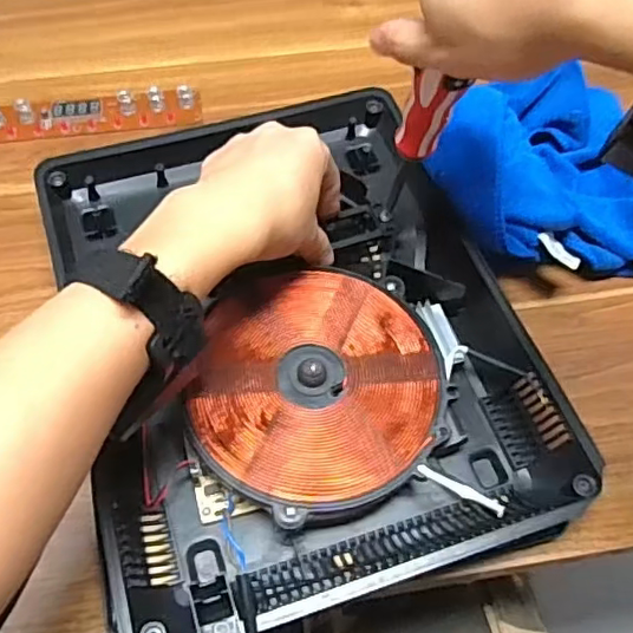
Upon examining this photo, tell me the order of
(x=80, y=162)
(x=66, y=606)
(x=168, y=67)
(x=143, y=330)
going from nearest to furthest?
(x=143, y=330) → (x=66, y=606) → (x=80, y=162) → (x=168, y=67)

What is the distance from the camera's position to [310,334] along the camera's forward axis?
1.387 feet

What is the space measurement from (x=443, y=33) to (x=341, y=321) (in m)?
0.189

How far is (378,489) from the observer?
38.1 centimetres

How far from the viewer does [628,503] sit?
0.441 m

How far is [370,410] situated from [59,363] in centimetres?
20.2

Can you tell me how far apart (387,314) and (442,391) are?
0.197ft

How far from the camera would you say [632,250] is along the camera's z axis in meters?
0.507

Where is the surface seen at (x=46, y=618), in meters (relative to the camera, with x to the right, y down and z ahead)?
(-0.155, 0.173, 0.382)

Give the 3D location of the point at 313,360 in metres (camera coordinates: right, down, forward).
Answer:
(-0.002, 0.027, 0.407)

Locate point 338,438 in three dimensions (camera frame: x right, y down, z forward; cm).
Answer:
(1.2, 7.1, 39.1)

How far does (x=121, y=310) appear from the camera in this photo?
275 millimetres

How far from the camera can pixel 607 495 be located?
1.451 feet

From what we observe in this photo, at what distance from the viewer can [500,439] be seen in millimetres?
431

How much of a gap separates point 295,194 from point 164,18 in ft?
1.282

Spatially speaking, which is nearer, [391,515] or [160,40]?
[391,515]

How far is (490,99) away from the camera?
0.461m

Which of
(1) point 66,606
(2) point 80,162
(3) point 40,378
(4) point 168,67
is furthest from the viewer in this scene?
(4) point 168,67

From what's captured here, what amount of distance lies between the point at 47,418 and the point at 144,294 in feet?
0.221

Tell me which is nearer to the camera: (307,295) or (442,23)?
(442,23)

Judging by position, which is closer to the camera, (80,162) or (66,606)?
(66,606)

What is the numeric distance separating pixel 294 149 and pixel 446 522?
0.763ft

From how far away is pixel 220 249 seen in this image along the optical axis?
0.309m
